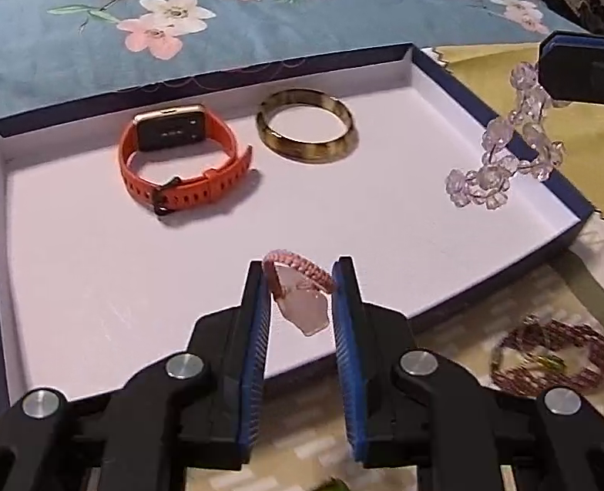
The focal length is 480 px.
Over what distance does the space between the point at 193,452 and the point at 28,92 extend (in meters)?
0.43

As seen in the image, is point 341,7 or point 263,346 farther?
point 341,7

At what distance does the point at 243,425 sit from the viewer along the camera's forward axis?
7.6 centimetres

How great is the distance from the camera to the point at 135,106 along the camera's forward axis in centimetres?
26.1

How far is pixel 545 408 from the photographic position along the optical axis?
0.233ft

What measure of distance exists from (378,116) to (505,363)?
185 millimetres

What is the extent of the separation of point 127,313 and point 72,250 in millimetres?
47

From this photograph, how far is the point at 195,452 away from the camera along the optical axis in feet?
0.24

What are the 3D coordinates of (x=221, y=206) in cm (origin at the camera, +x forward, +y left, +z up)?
(24.6, 4.2, 2.0)

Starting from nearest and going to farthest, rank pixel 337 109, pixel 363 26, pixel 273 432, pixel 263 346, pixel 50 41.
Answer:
pixel 263 346, pixel 273 432, pixel 337 109, pixel 50 41, pixel 363 26

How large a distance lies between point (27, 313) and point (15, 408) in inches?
5.70

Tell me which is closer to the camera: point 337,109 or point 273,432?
point 273,432

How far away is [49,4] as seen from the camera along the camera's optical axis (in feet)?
1.48

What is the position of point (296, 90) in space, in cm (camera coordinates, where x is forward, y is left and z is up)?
(30.2, 0.3, 10.2)

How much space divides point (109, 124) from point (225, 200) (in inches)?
3.43

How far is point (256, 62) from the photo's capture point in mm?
468

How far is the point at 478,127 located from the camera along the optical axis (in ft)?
0.96

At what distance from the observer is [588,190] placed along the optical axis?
0.944 feet

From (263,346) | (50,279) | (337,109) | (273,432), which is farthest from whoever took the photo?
(337,109)

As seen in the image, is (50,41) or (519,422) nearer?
(519,422)

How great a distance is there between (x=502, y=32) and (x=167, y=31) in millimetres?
495

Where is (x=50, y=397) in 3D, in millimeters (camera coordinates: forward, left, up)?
(71, 43, -28)

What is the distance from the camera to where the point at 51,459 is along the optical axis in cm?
6.1
